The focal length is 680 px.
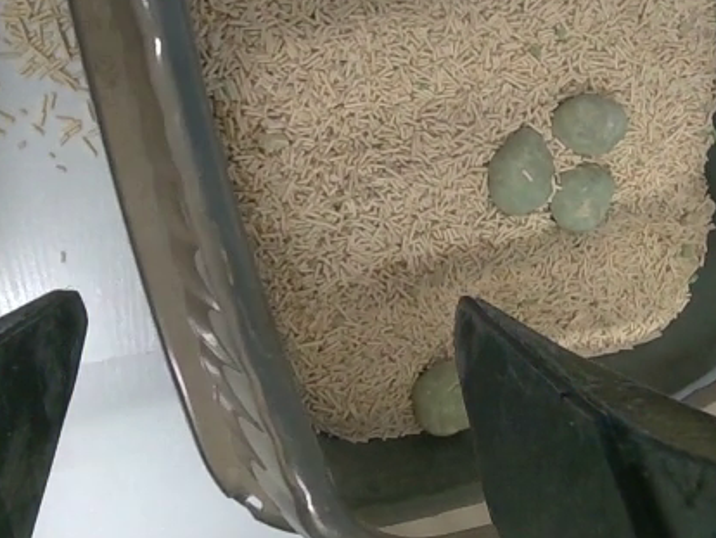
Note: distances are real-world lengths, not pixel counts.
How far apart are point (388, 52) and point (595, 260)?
0.144 meters

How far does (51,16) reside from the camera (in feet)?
0.716

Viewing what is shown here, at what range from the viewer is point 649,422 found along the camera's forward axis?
0.081 metres

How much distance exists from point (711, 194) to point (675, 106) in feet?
0.181

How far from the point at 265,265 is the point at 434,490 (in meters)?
0.115

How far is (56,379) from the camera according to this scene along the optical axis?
129 millimetres

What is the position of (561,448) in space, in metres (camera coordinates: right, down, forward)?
(0.027, 0.024, 0.096)

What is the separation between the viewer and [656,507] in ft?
0.245

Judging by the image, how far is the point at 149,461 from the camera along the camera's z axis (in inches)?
11.71

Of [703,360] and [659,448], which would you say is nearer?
[659,448]

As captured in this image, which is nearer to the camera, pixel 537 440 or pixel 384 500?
pixel 537 440

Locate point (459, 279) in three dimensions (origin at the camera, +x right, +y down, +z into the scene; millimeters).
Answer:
(43, 4, 303)

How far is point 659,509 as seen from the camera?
0.243 ft

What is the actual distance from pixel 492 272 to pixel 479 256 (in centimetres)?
1.1

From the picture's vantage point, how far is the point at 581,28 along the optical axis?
278 millimetres

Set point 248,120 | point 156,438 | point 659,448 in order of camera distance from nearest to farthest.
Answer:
point 659,448
point 248,120
point 156,438

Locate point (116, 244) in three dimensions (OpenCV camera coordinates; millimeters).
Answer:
(-94, -9, 257)

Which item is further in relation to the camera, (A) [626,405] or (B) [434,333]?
(B) [434,333]

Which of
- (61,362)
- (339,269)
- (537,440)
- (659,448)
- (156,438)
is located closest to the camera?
(659,448)

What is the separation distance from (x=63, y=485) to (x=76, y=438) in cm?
2.3

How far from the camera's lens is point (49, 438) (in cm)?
12.7

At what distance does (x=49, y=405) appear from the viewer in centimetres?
12.6
